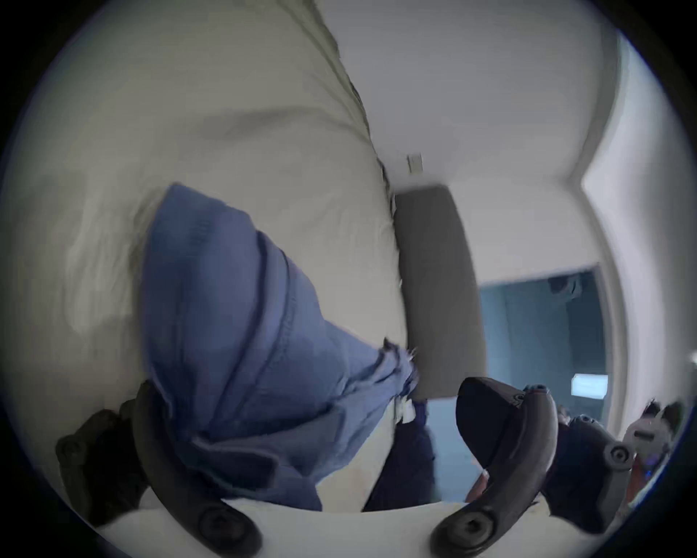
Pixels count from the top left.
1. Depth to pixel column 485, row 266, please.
about 120.3 cm
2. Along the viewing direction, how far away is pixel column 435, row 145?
about 113.6 cm
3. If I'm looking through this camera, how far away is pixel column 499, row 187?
about 133.3 cm
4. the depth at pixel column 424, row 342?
about 111.5 cm
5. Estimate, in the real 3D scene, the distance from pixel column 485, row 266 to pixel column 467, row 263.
about 17.0 cm
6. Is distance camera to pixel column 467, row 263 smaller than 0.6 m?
no
